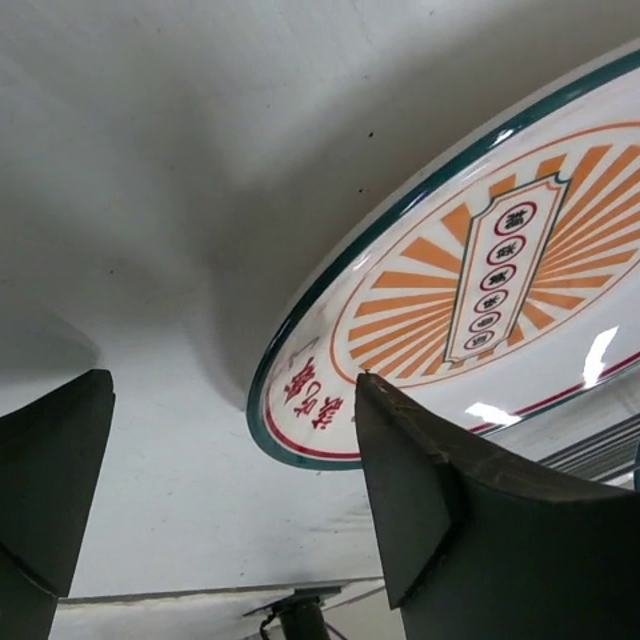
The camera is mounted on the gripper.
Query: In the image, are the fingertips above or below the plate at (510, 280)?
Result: In the image, the fingertips are below the plate at (510, 280).
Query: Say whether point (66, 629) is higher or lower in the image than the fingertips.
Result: Point (66, 629) is lower in the image.
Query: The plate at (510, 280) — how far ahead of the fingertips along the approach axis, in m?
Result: The plate at (510, 280): 0.042 m.
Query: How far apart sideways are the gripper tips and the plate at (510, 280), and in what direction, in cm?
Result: It comes to 9.3 cm right.
